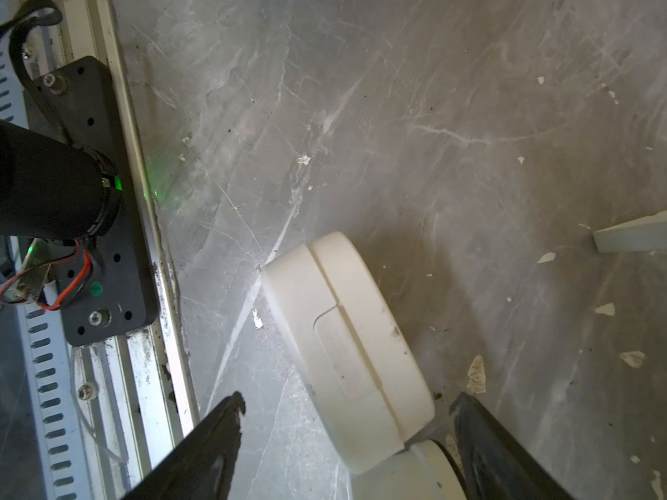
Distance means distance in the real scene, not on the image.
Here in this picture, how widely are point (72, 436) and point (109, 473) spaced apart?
0.038 metres

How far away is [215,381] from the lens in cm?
20.2

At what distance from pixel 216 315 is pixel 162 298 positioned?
0.043 m

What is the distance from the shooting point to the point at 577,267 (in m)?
0.166

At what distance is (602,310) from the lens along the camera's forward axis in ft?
0.532

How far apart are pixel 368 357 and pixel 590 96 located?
20.2cm

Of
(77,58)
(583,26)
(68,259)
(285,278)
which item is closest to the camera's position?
(285,278)

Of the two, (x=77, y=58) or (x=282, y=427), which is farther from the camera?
(x=77, y=58)

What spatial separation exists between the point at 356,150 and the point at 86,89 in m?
0.208

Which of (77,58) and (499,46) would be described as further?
(77,58)

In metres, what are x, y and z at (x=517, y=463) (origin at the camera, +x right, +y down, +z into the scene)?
(0.043, 0.046, 0.063)

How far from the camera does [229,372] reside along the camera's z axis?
0.200m

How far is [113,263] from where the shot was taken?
208mm

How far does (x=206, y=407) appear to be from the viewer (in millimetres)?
201

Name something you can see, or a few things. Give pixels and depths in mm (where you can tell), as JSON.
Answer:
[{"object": "white square clock", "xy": [346, 338], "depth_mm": 115}, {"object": "twin-bell clock", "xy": [406, 473]}]

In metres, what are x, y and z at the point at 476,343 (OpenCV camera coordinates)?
(0.090, 0.055, 0.173)

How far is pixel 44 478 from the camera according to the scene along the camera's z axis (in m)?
0.216

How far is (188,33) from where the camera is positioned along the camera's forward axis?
221 millimetres
